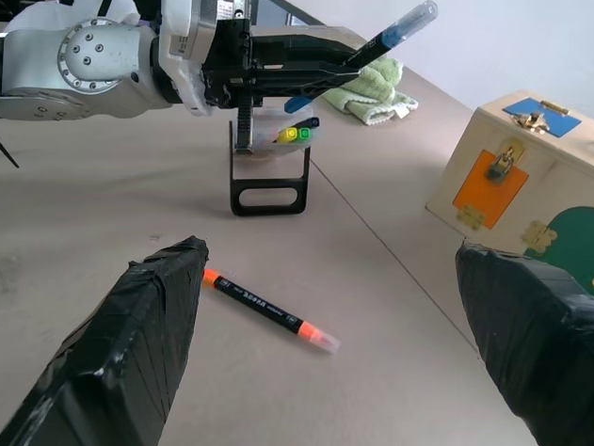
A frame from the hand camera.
**What's the camera's distance to the surface at 439,212?**
413 millimetres

**Could you estimate how far the surface at 19,114 is from the camera?**
271 millimetres

**Identify whichever of the surface at 139,222 and the surface at 441,386 lies farther from the camera.**
The surface at 139,222

**What's farther from the viewpoint: the surface at 401,422 or the surface at 387,347?**
The surface at 387,347

**How far off is the surface at 265,64 from whoever took this picture?**
251 millimetres

